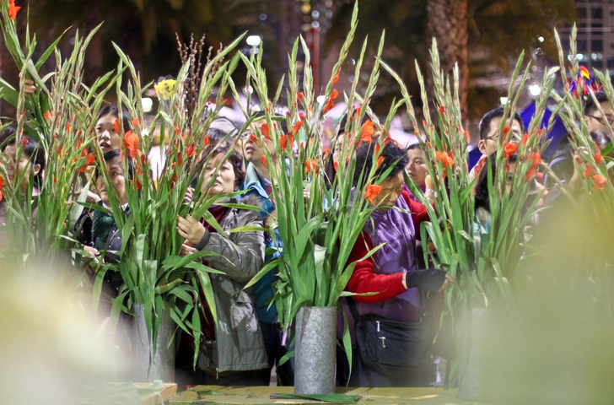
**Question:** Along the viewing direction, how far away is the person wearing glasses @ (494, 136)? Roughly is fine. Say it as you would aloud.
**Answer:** four hundred fifty-eight centimetres

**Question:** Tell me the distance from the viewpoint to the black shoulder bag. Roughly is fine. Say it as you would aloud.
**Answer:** four hundred thirty centimetres

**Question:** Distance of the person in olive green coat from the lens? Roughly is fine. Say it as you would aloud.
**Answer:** four hundred twenty-six centimetres

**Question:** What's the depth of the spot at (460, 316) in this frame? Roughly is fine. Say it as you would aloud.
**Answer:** three hundred eighty-six centimetres

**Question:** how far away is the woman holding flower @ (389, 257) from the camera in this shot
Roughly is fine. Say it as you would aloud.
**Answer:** four hundred thirty centimetres

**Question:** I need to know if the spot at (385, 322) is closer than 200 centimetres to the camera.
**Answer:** no

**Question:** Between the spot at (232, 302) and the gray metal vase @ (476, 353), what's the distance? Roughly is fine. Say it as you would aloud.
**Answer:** one hundred seventeen centimetres

